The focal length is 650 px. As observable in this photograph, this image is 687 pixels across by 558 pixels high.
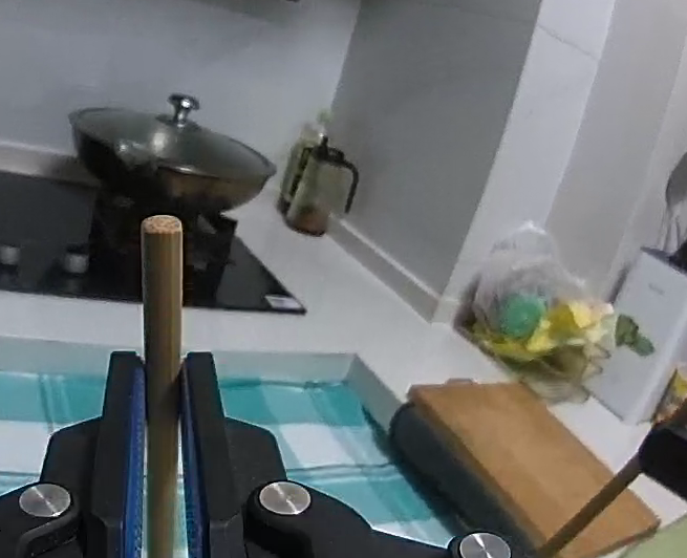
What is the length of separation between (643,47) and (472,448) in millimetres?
711

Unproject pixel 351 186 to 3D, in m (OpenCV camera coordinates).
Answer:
(0.018, -0.180, 1.271)

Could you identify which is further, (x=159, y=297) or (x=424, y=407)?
(x=424, y=407)

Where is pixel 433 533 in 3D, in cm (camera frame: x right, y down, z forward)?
(11.3, 27.7, 67.8)

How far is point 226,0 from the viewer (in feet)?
3.725

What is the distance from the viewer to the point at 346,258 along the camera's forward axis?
1228 millimetres

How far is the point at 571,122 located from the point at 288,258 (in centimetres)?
55.1

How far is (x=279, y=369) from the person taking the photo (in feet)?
2.703

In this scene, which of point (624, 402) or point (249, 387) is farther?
point (624, 402)

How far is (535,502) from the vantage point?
2.122ft

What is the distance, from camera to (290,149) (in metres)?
1.356

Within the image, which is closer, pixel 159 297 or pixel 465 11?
pixel 159 297

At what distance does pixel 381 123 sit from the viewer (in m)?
1.232

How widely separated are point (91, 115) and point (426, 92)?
1.924ft

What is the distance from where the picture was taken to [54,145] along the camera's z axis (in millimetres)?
1090

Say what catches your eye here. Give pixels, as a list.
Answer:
- upright chopstick [162, 457]

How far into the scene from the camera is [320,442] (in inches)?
29.87

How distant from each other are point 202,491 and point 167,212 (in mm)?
841
